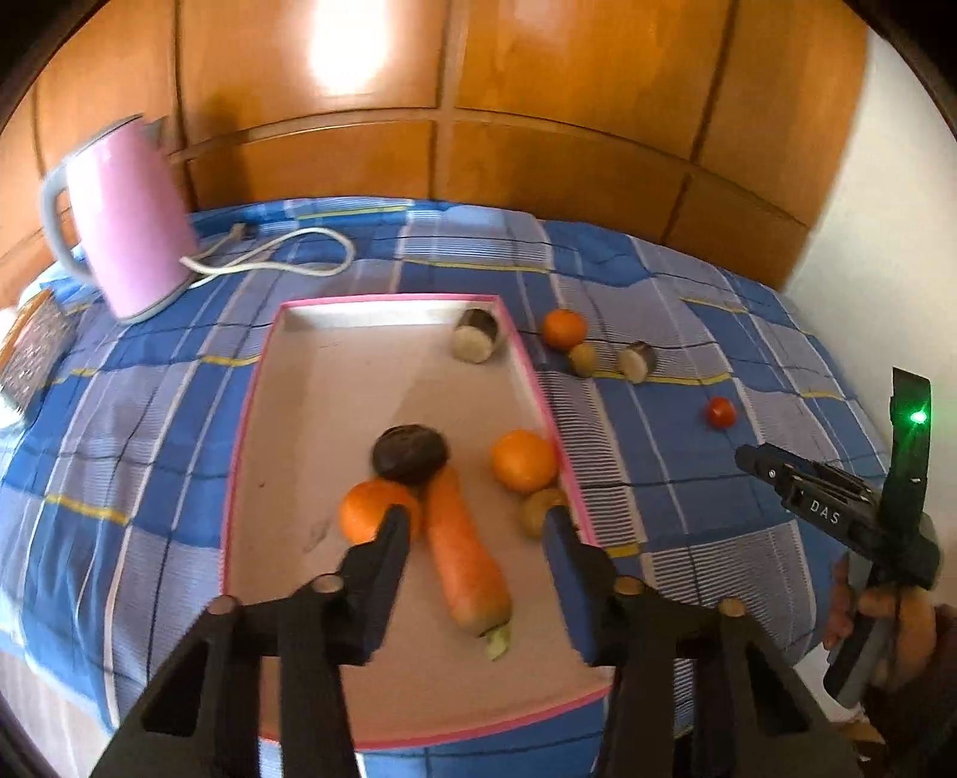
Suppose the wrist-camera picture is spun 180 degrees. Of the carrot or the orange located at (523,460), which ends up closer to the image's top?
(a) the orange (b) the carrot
(b)
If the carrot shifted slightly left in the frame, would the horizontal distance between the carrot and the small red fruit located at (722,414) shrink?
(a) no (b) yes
(a)
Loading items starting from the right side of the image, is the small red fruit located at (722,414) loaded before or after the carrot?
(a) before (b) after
(a)
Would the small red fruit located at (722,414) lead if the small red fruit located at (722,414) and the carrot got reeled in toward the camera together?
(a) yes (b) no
(b)
